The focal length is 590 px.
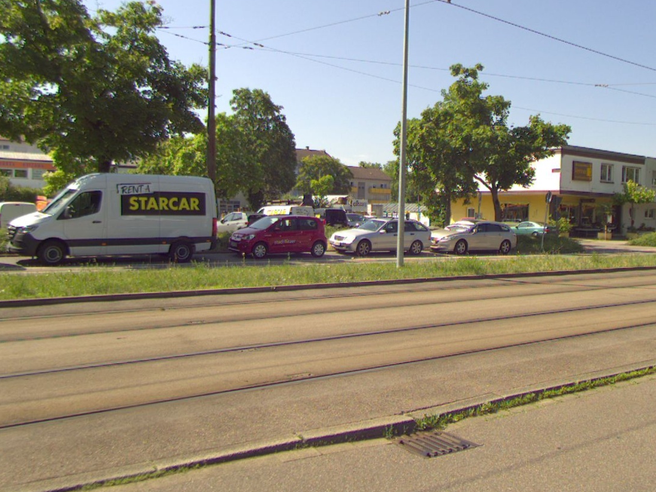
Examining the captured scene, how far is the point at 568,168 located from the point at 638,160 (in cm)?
1018

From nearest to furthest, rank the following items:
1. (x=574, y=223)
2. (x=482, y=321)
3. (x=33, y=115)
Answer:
(x=482, y=321), (x=33, y=115), (x=574, y=223)

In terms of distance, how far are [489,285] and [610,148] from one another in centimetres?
4186

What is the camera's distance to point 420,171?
37.9 m

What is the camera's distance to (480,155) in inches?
1290

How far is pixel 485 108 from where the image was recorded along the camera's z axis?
109ft

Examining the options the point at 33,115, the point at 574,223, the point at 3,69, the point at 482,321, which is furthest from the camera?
the point at 574,223

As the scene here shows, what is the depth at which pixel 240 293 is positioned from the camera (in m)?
10.4

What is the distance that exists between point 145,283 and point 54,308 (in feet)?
6.19

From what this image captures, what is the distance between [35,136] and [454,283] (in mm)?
14073

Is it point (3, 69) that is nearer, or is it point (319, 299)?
point (319, 299)

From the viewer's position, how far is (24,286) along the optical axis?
9571mm

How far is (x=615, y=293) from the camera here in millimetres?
11438

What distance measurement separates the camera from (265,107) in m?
60.8

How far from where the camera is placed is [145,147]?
1998 centimetres

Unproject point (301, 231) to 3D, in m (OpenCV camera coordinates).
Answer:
(-0.94, -0.53, 21.36)

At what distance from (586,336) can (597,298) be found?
411cm

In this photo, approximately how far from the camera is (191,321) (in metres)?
7.85

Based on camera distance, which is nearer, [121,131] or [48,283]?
[48,283]

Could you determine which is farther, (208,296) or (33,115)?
(33,115)

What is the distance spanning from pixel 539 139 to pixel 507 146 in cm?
288

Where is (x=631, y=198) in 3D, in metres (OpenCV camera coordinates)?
(28.24, -4.23, 53.78)

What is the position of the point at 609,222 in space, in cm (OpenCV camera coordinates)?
(2573, -204, 5313)
